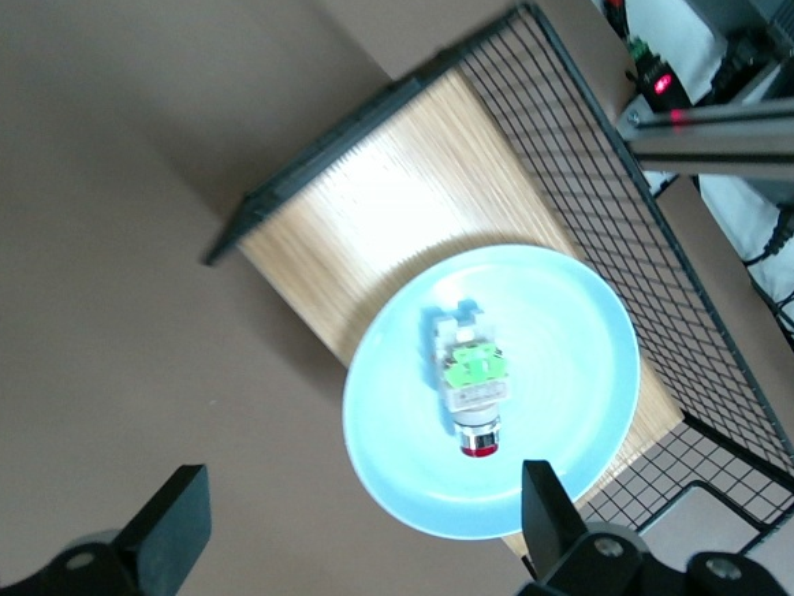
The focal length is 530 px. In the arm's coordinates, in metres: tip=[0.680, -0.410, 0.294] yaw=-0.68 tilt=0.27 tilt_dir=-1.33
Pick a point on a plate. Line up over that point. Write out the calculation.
Plate: pixel (562, 351)
Going straight down, the gripper lands at: (329, 325)
Error right in the image ≈ 0.144 m
Error up in the image ≈ -0.032 m
Image right, in the arm's axes = (cos(yaw), sin(yaw)) = (cos(-0.68), sin(-0.68)) = (0.778, -0.629)
Image up, in the arm's axes = (-sin(yaw), cos(yaw)) = (0.629, 0.778)
Move = error right * image right + error up * image up = 0.144 * (0.778, -0.629) + (-0.032) * (0.629, 0.778) = (0.092, -0.115) m
New position = tip + move = (0.680, -0.410) + (0.092, -0.115) = (0.772, -0.525) m
Length of the move = sqrt(0.092^2 + (-0.115)^2) = 0.147 m
Lined up to begin with (within 0.02 m)? 0.147 >= 0.02, so no
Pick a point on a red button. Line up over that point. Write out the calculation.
Red button: pixel (473, 383)
Going straight down, the gripper lands at: (329, 325)
Error right in the image ≈ 0.074 m
Error up in the image ≈ -0.031 m
Image right, in the arm's axes = (cos(yaw), sin(yaw)) = (cos(-0.68), sin(-0.68)) = (0.778, -0.629)
Image up, in the arm's axes = (-sin(yaw), cos(yaw)) = (0.629, 0.778)
Move = error right * image right + error up * image up = 0.074 * (0.778, -0.629) + (-0.031) * (0.629, 0.778) = (0.038, -0.071) m
New position = tip + move = (0.680, -0.410) + (0.038, -0.071) = (0.718, -0.481) m
Length of the move = sqrt(0.038^2 + (-0.071)^2) = 0.081 m
Lined up to begin with (within 0.02 m)? 0.081 >= 0.02, so no
